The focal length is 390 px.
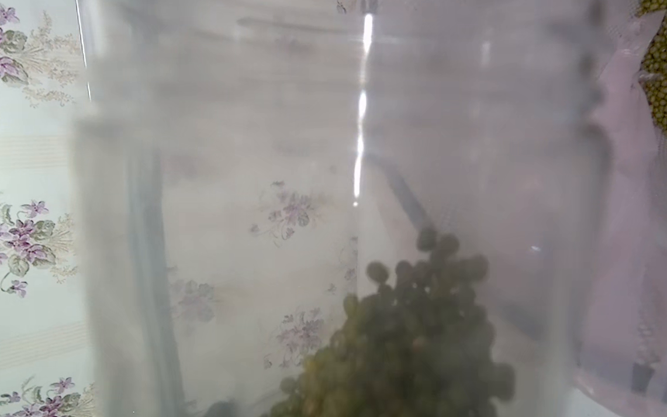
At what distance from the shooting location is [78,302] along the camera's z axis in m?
0.528

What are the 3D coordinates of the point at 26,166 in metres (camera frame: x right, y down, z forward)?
(-0.370, -0.047, 0.481)

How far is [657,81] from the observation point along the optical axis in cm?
27.8

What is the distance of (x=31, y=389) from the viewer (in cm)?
51.8

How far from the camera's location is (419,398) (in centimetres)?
15.5

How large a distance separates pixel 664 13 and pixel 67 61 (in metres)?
0.597

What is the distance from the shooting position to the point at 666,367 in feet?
0.349

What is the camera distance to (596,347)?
0.118m

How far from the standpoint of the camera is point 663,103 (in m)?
0.278

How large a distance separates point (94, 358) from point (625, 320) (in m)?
0.561

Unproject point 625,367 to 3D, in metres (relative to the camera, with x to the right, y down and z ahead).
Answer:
(0.083, 0.042, 0.111)

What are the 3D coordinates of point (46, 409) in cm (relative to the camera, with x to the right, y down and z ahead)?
(-37.8, 24.8, 52.9)

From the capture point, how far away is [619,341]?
11.7cm

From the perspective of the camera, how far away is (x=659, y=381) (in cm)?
10.4
